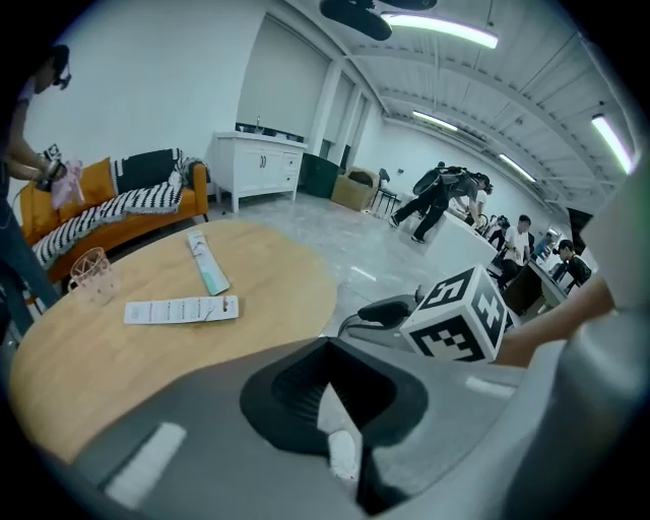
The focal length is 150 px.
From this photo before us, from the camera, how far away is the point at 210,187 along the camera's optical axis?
1465mm

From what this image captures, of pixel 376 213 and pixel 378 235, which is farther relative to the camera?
pixel 376 213

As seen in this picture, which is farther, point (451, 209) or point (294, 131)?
point (451, 209)

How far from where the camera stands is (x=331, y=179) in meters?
2.41

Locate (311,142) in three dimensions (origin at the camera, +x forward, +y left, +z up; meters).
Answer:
(2.466, 0.318, 2.267)

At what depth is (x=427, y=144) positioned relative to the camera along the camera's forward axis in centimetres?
352.7

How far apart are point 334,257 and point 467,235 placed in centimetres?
156.7

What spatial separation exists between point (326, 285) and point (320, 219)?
1571mm

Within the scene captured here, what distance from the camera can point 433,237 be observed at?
70.73 inches

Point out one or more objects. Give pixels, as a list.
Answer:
- orange sofa [152,218]

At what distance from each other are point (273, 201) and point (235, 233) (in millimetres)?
1760

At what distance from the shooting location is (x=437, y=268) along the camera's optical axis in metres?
1.68

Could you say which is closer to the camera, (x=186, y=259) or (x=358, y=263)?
(x=186, y=259)

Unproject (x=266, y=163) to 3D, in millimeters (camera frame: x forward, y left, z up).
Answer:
(1453, 675, 1096)

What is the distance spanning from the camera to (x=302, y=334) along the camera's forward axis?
252mm

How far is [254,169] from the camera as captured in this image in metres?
1.38

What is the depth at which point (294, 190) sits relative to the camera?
2066 millimetres

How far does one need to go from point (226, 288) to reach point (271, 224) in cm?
129.3
